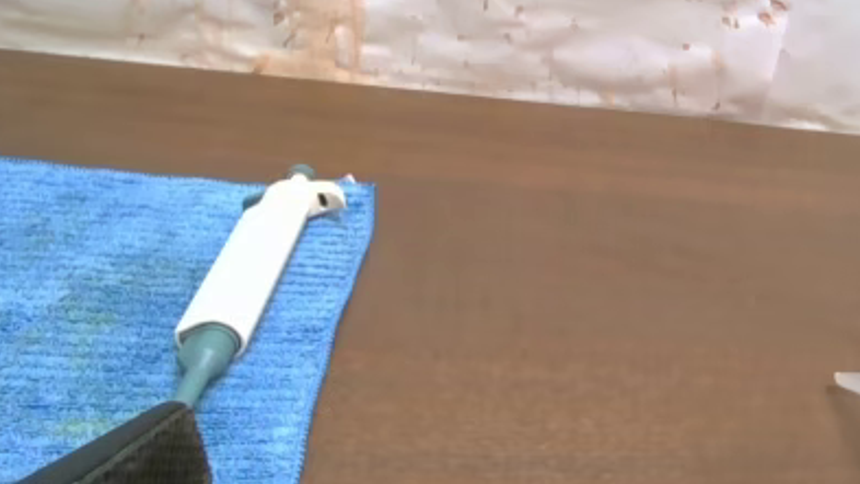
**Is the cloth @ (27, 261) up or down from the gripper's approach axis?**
Down

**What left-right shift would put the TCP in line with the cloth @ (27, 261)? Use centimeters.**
Left 27.1 centimeters

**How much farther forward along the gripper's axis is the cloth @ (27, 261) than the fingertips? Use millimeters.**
215 millimeters

